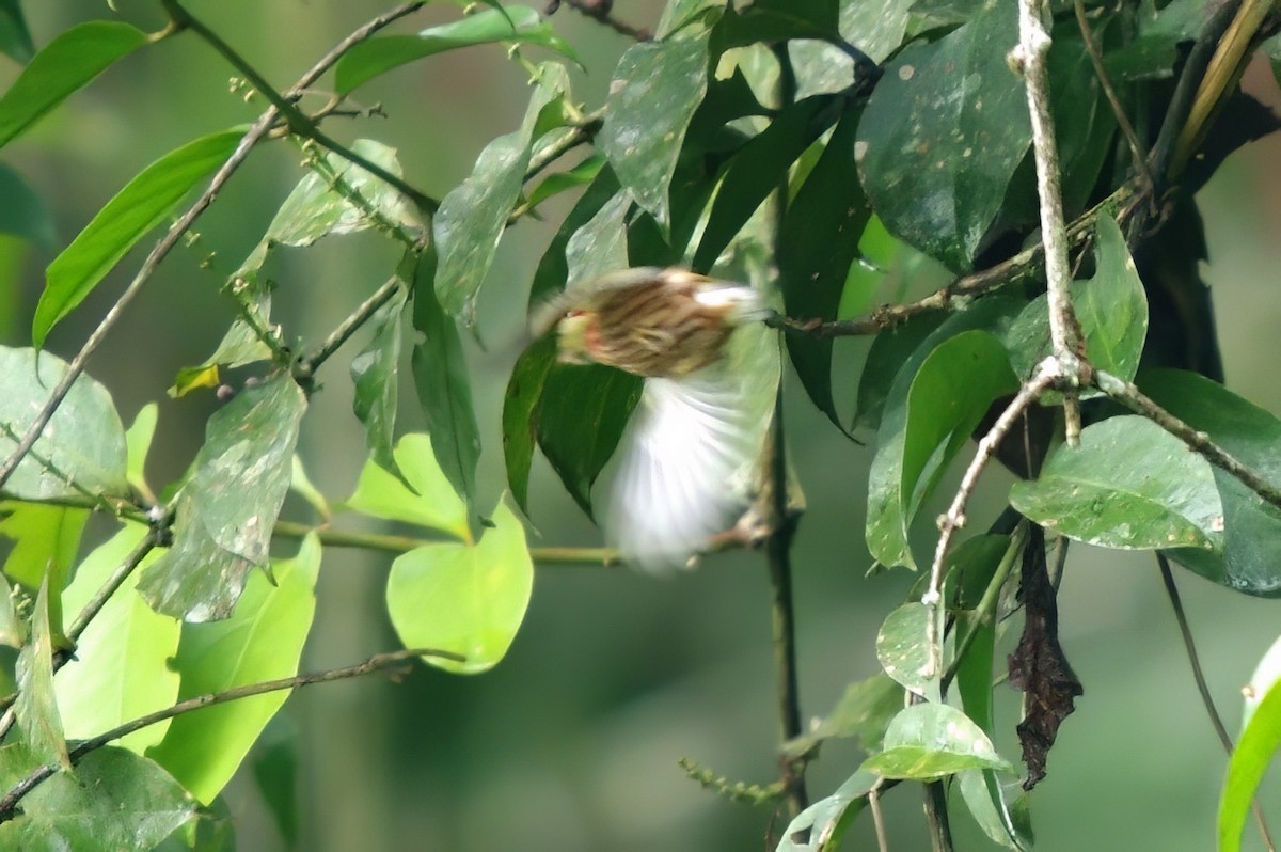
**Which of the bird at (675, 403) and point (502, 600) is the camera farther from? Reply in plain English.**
Between the bird at (675, 403) and point (502, 600), the one lying at greater depth is point (502, 600).

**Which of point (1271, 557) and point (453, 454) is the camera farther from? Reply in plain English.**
Between point (1271, 557) and point (453, 454), the one lying at greater depth is point (453, 454).

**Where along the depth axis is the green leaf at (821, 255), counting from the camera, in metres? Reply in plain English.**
The estimated depth of the green leaf at (821, 255) from the camera is 0.589 metres.

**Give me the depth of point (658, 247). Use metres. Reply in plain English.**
Looking through the camera, point (658, 247) is about 0.575 metres away.

